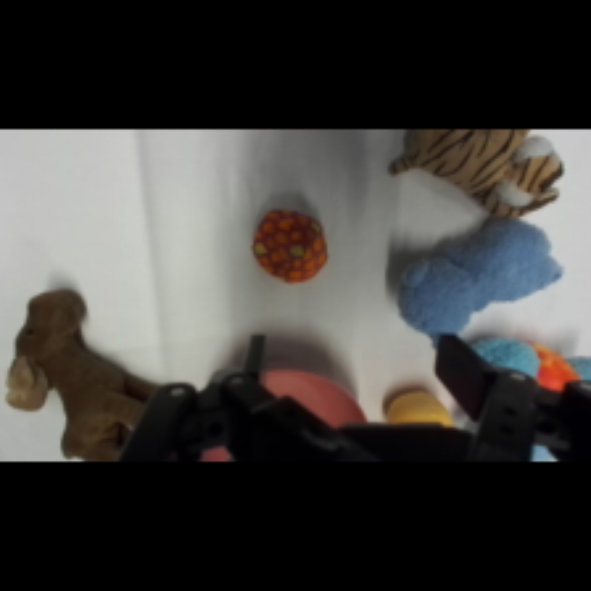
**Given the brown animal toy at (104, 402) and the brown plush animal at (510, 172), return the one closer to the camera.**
The brown plush animal

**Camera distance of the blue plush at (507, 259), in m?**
Roughly 0.285m

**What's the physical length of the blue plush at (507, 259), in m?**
Roughly 0.146m

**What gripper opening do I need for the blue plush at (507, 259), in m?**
Roughly 0.062m

